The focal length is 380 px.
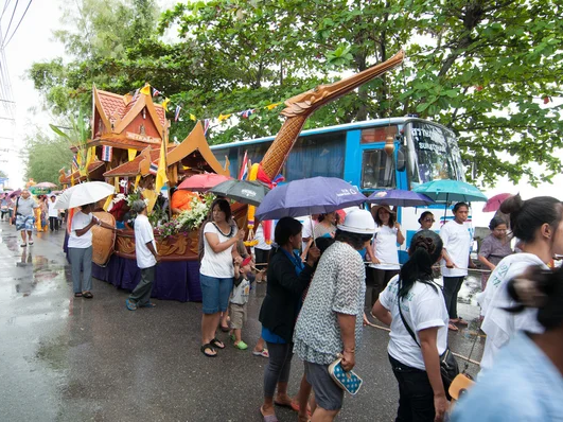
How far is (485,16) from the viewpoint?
27.6 ft

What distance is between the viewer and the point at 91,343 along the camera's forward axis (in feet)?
14.5

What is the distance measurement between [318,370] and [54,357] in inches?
125

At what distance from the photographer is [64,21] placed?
21.8m

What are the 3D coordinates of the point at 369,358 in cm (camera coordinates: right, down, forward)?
(97, 164, 426)

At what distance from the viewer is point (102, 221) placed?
6.39 m

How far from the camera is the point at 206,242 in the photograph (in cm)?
415

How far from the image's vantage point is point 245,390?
347 cm

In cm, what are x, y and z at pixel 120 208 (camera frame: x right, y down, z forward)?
(-343, -6, 798)

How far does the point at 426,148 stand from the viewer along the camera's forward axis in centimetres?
806

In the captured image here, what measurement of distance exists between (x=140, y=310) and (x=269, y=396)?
3.37 m

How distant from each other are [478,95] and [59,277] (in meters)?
10.9

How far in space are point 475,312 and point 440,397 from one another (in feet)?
16.2

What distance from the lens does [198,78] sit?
13.7 metres

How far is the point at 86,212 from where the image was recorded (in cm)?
608

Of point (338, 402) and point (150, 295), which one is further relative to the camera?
point (150, 295)

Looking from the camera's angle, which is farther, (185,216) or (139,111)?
(139,111)

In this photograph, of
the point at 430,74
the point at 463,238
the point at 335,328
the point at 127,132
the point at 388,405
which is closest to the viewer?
the point at 335,328

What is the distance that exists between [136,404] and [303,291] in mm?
1769

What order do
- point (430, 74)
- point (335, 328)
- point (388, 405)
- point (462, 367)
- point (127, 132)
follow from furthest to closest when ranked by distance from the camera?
1. point (127, 132)
2. point (430, 74)
3. point (462, 367)
4. point (388, 405)
5. point (335, 328)

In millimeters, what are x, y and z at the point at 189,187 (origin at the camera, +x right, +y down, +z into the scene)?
(-1284, -331, 5251)

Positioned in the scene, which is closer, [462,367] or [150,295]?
[462,367]

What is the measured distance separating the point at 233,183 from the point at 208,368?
1.94 metres
